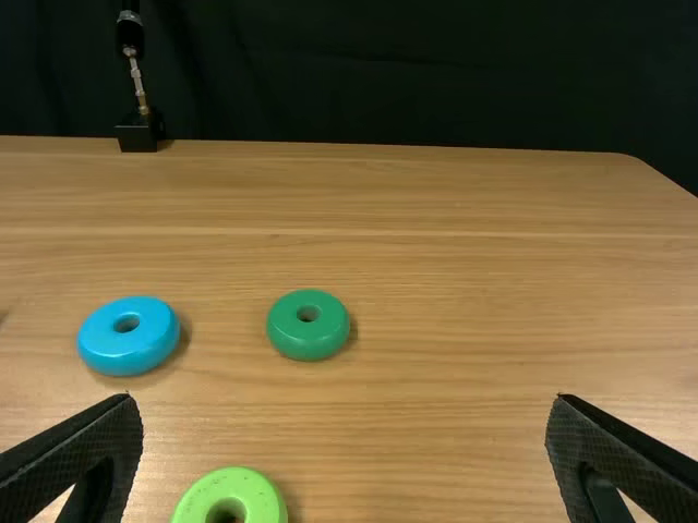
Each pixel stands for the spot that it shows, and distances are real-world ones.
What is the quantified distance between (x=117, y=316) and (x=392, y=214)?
0.28 metres

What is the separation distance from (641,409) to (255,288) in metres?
0.28

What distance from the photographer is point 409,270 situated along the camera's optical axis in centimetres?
37.4

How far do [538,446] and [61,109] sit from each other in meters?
0.78

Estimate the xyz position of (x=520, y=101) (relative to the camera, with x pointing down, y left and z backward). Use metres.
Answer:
(-0.251, -0.277, -0.652)

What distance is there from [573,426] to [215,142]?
0.58 m

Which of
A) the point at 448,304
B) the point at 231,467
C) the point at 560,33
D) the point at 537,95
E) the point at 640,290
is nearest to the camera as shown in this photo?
the point at 231,467

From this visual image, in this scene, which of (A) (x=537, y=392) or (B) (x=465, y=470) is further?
(A) (x=537, y=392)

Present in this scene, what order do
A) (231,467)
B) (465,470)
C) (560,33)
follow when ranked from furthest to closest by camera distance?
(560,33), (465,470), (231,467)

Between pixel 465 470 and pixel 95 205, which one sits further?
pixel 95 205

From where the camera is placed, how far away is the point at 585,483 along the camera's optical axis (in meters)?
0.08

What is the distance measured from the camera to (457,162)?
0.57 m

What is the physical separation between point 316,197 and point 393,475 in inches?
12.38

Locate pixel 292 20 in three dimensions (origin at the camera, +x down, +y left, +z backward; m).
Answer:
(-0.351, 0.071, -0.604)

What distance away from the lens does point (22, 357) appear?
0.915 feet

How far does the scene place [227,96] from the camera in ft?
2.19

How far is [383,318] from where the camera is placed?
32.5 cm

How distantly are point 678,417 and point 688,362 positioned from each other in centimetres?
5.9

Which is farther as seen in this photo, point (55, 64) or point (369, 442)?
point (55, 64)

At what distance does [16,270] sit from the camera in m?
0.35

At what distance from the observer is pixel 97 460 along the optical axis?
0.260 feet

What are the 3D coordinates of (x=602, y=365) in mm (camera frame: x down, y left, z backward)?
(72, -184, -297)

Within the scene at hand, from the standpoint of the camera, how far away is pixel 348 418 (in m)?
0.25
